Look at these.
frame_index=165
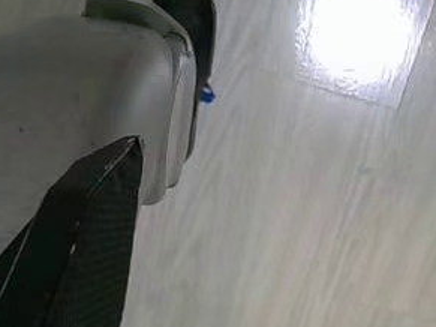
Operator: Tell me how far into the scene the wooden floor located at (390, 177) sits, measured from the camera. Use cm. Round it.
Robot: 64 centimetres
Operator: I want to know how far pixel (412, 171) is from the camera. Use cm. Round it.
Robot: 64 centimetres
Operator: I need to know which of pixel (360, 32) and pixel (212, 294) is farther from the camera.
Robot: pixel (212, 294)
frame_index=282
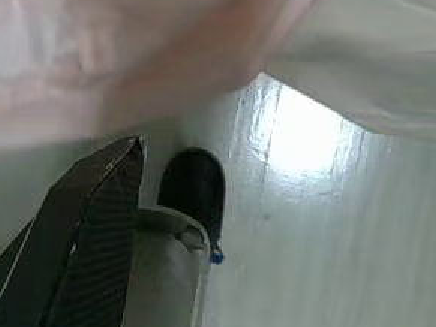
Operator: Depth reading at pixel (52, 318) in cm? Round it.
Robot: 7 centimetres
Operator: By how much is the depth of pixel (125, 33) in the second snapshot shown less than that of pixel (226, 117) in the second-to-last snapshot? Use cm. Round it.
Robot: 46 centimetres
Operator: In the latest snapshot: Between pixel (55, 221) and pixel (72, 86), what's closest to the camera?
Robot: pixel (55, 221)
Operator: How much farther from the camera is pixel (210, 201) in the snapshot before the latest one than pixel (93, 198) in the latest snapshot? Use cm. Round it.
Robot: 58 centimetres
